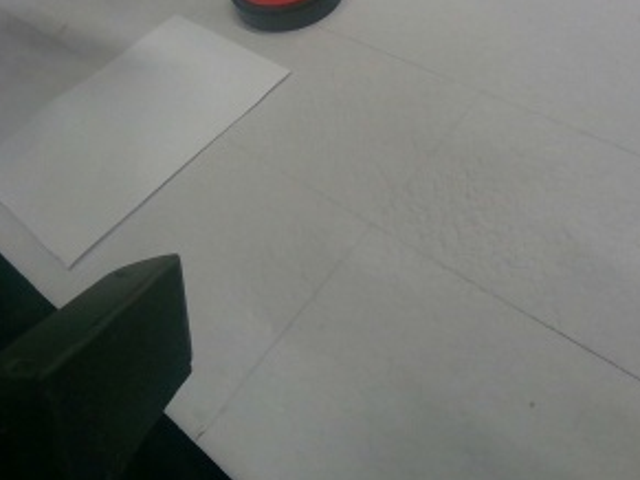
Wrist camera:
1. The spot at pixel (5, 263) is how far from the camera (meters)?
0.245 meters
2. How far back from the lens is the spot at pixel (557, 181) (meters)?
0.196 meters
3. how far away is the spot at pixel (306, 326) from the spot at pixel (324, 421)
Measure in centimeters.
3.7 centimeters
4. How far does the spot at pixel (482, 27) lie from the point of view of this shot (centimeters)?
25.3 centimeters
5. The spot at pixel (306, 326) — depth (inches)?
7.5 inches
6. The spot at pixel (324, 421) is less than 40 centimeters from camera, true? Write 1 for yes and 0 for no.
1
